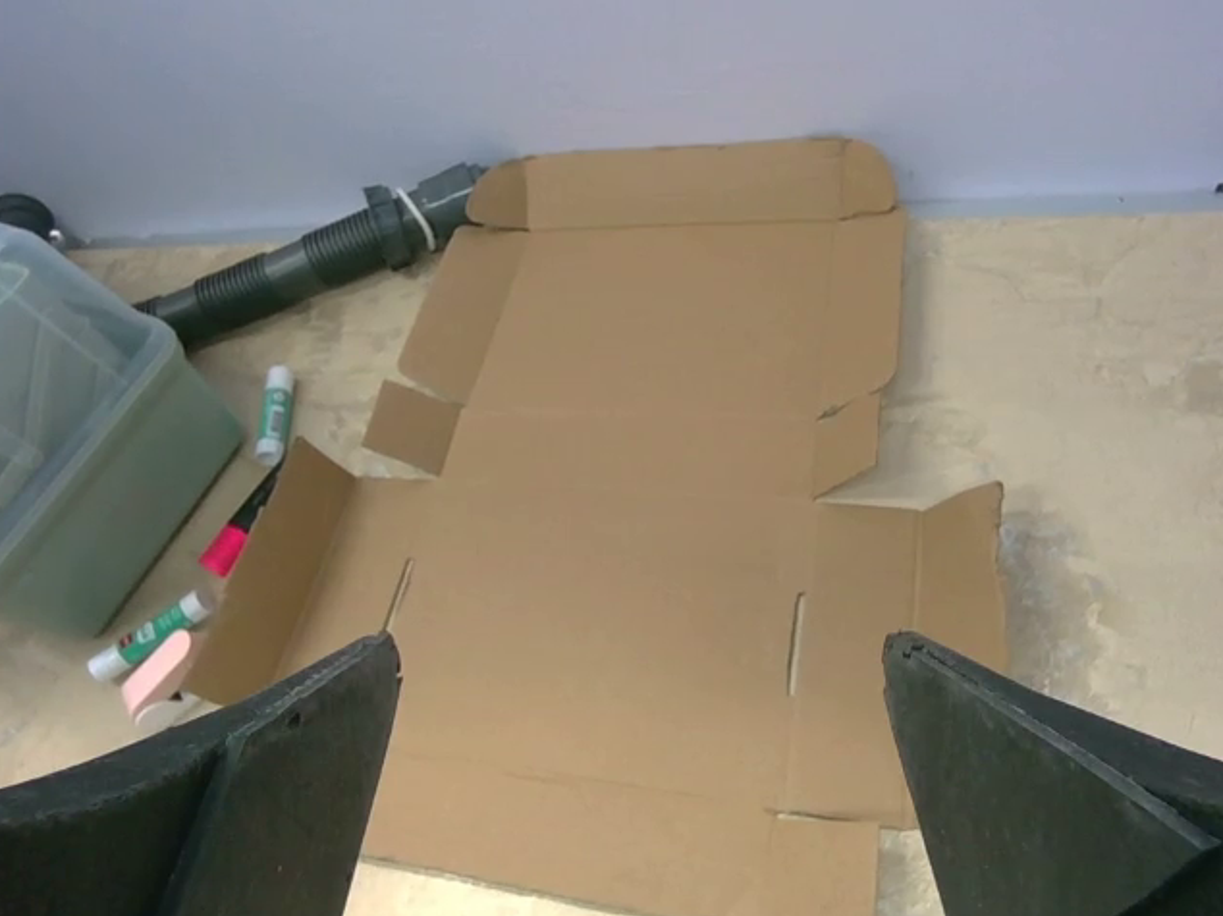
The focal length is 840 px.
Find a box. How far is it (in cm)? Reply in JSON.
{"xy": [639, 606], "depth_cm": 50.3}
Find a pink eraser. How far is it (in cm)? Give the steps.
Pixel: (151, 685)
Edge pixels: (127, 709), (198, 638)
Apparent size = √((198 − 127)² + (709 − 638)²) = 100 px
Real size ≈ 6.0 cm
Depth = focal length × real size ÷ apparent size = 840 × 6.0 ÷ 100 = 50.4 cm
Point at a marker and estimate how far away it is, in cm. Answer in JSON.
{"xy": [280, 380], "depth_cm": 64.8}
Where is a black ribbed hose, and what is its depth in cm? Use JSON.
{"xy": [367, 242], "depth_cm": 67.8}
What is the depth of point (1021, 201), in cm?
61.3
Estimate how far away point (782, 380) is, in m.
0.566
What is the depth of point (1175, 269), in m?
0.545
